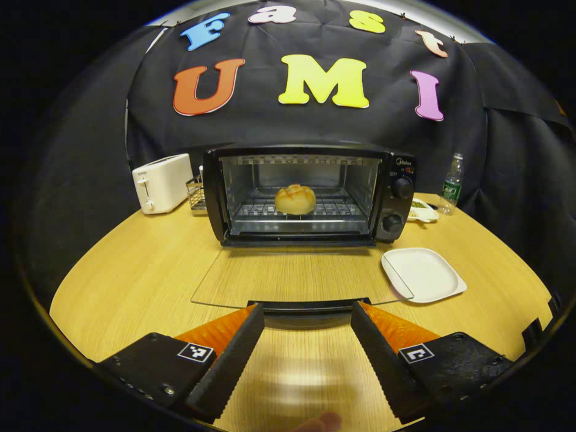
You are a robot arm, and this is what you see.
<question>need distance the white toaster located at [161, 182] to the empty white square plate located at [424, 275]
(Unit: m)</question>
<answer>~0.610 metres</answer>
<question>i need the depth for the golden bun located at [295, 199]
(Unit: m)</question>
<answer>~0.320 metres</answer>
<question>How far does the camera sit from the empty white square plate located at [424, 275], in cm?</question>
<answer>~26.7 centimetres</answer>
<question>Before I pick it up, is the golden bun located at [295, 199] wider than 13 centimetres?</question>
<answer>nope</answer>
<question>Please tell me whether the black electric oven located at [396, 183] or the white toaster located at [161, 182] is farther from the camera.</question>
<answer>the white toaster</answer>
